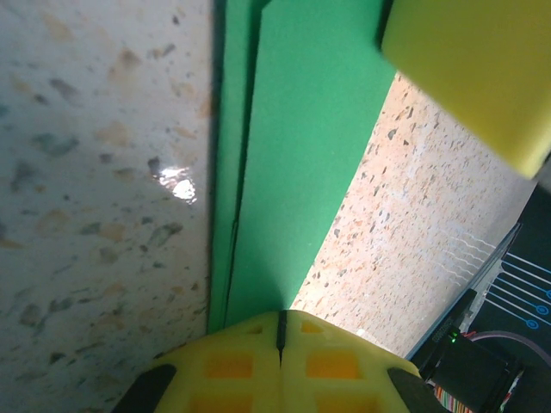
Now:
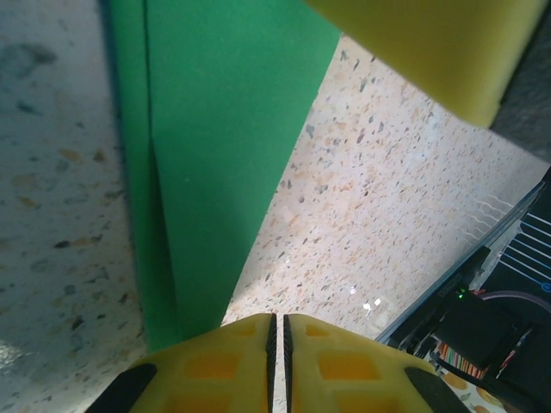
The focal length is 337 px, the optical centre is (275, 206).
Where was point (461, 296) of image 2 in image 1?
[453, 340]
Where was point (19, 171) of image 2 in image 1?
[144, 308]
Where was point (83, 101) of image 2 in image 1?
[192, 251]
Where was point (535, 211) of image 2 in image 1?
[514, 250]
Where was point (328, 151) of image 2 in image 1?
[348, 243]
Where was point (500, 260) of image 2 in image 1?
[486, 298]
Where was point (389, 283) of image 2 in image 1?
[390, 337]
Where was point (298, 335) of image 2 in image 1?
on the gripper
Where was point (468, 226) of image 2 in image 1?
[456, 274]
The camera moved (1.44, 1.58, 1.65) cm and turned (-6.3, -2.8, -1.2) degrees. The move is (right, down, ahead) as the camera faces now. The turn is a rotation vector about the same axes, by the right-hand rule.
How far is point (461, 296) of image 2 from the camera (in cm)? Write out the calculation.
Match in image 1: (453, 340)
Lens distortion: small
Without the rotation = (453, 340) rotated by (6.3, 2.8, 1.2) degrees = (465, 305)
Disparity in y = 305 − 296 = 9 px, too small to triangulate
Depth ≈ 34.9 cm
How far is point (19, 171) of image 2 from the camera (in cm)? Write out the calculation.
Match in image 1: (144, 308)
Lens distortion: small
Without the rotation = (144, 308) rotated by (6.3, 2.8, 1.2) degrees = (164, 265)
Disparity in x = 164 − 19 = 145 px
Pixels from centre = 164 − 275 = -111 px
Depth = (focal length × move right − pixels from centre × move ahead) / disparity = (337 × 1.44 − (-111) × 1.65) / 145 = (485.28 − (-183.15)) / 145 = 668.43 / 145 = 4.6 cm
